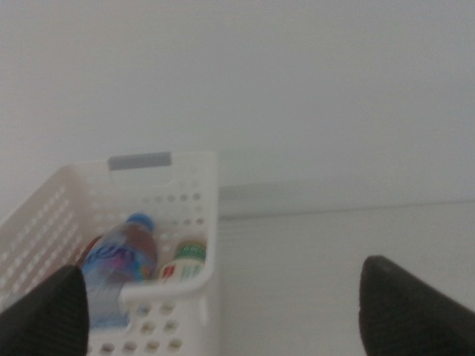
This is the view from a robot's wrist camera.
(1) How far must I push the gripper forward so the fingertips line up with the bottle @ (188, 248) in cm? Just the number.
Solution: 31.1
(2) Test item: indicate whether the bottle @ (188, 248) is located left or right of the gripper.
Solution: left
